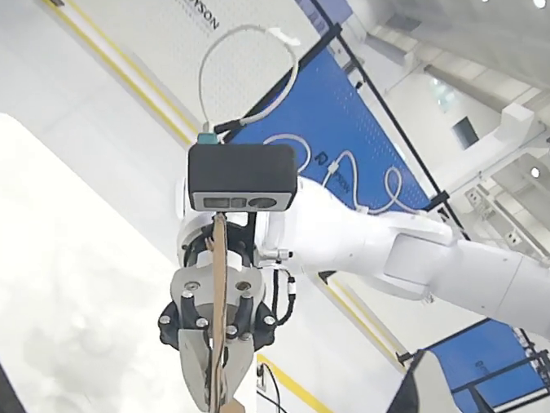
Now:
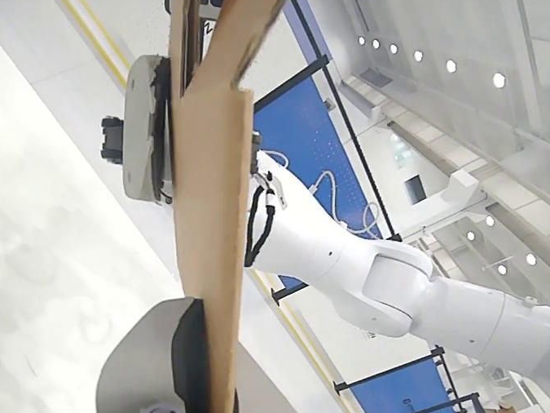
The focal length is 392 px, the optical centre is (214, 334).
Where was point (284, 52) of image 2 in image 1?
[294, 30]
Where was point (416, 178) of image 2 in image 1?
[465, 120]
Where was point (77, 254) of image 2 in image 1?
[110, 293]
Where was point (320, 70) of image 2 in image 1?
[334, 39]
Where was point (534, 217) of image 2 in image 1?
out of view
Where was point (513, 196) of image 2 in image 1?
out of view
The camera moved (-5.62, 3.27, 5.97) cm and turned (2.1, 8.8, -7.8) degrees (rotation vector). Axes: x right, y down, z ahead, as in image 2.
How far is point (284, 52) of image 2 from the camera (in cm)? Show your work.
Match in image 1: (294, 30)
Lens distortion: too large to triangulate
Depth ≈ 240.0 cm
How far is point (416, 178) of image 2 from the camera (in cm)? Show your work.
Match in image 1: (465, 120)
Lens distortion: too large to triangulate
Depth ≈ 510.6 cm
